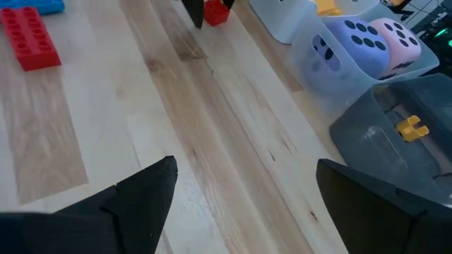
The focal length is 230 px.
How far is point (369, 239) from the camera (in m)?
0.074
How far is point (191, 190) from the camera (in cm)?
21.9
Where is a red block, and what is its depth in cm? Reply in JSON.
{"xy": [25, 31], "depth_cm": 22.3}
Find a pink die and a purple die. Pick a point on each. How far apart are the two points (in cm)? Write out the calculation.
Pink die: pixel (402, 41), depth ~ 33.1 cm
Purple die: pixel (364, 44), depth ~ 28.6 cm
Difference in the image plane ~ 8.6 cm
Depth difference = 33.1 - 28.6 = 4.5 cm
Distance = sqrt(difference in the image plane**2 + depth difference**2) = sqrt(8.6**2 + 4.5**2) = 9.7 cm
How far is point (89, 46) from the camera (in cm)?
26.0
